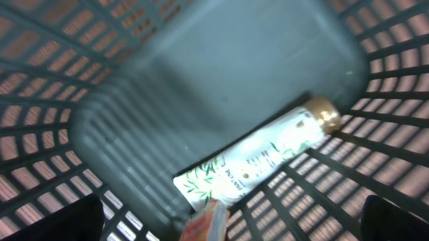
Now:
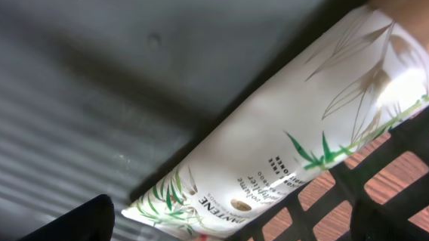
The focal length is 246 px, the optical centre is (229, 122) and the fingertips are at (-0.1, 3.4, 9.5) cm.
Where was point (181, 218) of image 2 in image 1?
[210, 182]
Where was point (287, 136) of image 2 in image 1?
[270, 143]
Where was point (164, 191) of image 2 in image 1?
[206, 166]
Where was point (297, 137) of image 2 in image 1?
[274, 143]
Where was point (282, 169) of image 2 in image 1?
[267, 155]
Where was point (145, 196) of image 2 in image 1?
[193, 169]
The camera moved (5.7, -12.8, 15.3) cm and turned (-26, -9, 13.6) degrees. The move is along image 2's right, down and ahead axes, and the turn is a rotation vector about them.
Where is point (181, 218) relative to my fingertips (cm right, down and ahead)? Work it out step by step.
Match in image 1: (210, 182)
Lens distortion: small
With the camera's turn undone = (210, 182) rotated by (26, 9, -13.6) degrees = (250, 67)
Disparity in y = 67 - 218 = -151 px
Pixels from centre = 67 - 122 = -55 px
Depth = (focal length * move down - pixels from centre * move ahead) / disparity = (246 * (-12.8) - (-55) * 15.3) / (-151) = (-3148.8 - (-841.5)) / (-151) = -2307.3 / (-151) = 15.3 cm
Right of the camera = (x - centre x) * depth / focal length = (181 - 229) * 15.3 / 246 = -3.0 cm
Down from the camera = (y - centre y) * depth / focal length = (218 - 122) * 15.3 / 246 = 6.0 cm
Offset = (right, down, depth) - fingertips = (-3.0, 6.0, 15.3) - (-0.1, 3.4, 9.5) = (-2.9, 2.6, 5.8) cm
Between the fingers? no
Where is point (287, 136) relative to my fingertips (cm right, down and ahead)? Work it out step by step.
Match in image 1: (270, 143)
Lens distortion: small
With the camera's turn undone = (270, 143) rotated by (26, 9, -13.6) degrees = (306, 9)
Disparity in y = 9 - 136 = -127 px
Pixels from centre = 9 - 122 = -113 px
Depth = (focal length * move down - pixels from centre * move ahead) / disparity = (246 * (-12.8) - (-113) * 15.3) / (-127) = (-3148.8 - (-1728.9)) / (-127) = -1419.9 / (-127) = 11.2 cm
Right of the camera = (x - centre x) * depth / focal length = (287 - 229) * 11.2 / 246 = 2.6 cm
Down from the camera = (y - centre y) * depth / focal length = (136 - 122) * 11.2 / 246 = 0.6 cm
Offset = (right, down, depth) - fingertips = (2.6, 0.6, 11.2) - (-0.1, 3.4, 9.5) = (2.7, -2.8, 1.7) cm
Between the fingers? no
